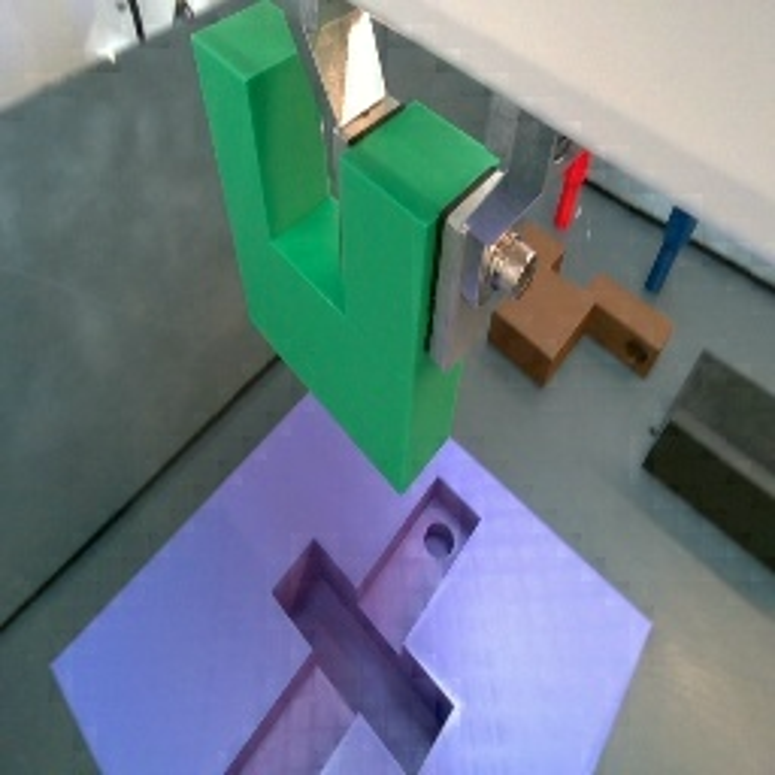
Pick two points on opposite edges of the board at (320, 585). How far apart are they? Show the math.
Real size: about 27.3 cm
Opposite edges: (128, 585), (610, 585)
Apparent size = 610 - 128 = 482 px
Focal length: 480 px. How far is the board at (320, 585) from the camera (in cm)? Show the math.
Depth = focal length * real size / apparent size = 480 * 27.3 / 482 = 27.2 cm
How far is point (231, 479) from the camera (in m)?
0.299
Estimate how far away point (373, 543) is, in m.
0.280
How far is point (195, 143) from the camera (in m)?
0.369
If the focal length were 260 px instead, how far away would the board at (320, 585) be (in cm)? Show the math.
Depth = focal length * real size / apparent size = 260 * 27.3 / 482 = 14.7 cm
